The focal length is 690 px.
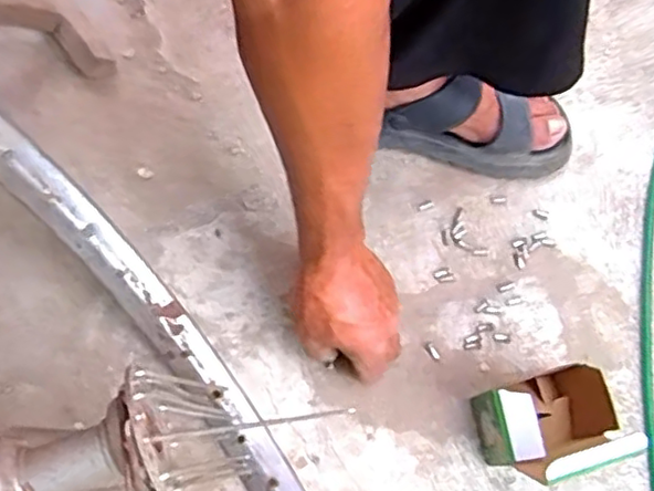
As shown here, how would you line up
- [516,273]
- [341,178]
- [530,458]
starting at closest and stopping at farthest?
[341,178] → [530,458] → [516,273]

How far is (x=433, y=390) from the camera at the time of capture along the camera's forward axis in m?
0.618

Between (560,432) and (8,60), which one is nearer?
(560,432)

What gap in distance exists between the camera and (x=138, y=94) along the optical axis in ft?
2.306

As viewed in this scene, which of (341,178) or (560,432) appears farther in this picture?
(560,432)

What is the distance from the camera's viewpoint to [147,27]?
72.5cm

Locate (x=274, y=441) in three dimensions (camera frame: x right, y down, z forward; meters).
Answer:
(-0.043, 0.164, 0.583)

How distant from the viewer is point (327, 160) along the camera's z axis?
420 mm

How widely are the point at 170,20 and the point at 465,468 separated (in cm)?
52.9

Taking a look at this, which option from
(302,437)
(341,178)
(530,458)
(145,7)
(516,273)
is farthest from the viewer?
(145,7)

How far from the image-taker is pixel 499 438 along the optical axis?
56.4cm

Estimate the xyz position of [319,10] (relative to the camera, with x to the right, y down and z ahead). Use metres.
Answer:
(-0.003, -0.115, 0.340)

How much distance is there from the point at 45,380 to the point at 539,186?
49.8 centimetres

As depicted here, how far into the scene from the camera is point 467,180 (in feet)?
2.271

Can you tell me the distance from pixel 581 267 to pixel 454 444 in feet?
0.721

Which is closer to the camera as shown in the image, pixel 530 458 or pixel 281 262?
pixel 530 458

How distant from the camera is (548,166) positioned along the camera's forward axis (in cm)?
69.2

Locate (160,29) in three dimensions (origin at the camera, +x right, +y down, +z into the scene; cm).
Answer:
(-16.8, -22.0, 72.0)

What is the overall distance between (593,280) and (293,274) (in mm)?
297

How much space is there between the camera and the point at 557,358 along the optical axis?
637 mm

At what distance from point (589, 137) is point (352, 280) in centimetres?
35.9

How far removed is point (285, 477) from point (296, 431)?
0.043 metres

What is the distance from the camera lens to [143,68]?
70.9cm
